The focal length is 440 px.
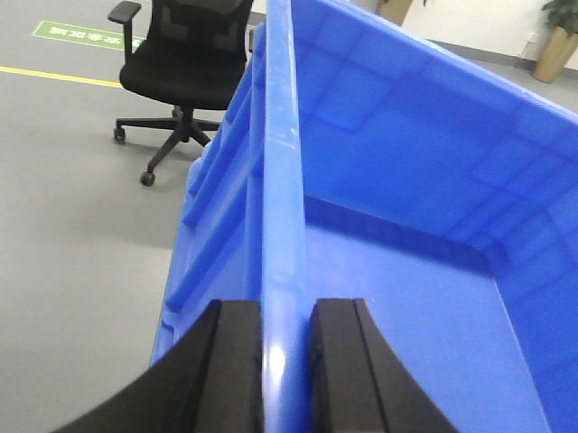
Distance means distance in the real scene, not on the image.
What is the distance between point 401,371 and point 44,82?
2.347 metres

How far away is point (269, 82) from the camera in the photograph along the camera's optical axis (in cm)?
21.5

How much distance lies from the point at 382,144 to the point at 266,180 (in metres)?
0.200

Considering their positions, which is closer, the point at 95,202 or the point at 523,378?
the point at 523,378

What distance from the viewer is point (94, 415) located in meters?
0.069

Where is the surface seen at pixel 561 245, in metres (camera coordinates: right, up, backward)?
(0.254, -0.044, -0.403)

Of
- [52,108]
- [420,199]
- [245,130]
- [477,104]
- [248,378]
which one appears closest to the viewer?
[248,378]

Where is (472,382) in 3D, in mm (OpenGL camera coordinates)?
(156, -149, -361)

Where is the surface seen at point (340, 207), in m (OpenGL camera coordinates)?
(0.057, -0.010, -0.413)

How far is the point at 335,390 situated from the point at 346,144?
0.306 metres

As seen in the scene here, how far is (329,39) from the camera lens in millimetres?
304

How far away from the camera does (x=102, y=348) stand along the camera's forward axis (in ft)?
4.007

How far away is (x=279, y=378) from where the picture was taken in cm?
10.2

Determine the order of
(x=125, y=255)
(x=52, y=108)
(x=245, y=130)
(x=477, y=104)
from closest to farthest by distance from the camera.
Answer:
(x=245, y=130), (x=477, y=104), (x=125, y=255), (x=52, y=108)

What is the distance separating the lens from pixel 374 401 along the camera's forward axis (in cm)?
7.7

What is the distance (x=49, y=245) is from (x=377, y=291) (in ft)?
4.321

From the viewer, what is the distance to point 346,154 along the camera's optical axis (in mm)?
378

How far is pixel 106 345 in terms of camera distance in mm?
1231

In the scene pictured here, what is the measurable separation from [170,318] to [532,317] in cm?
32.0

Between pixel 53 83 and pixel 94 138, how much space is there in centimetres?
45.3

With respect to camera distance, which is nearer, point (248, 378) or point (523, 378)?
point (248, 378)

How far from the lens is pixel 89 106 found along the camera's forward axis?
201.9 centimetres

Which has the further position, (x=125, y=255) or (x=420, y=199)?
(x=125, y=255)
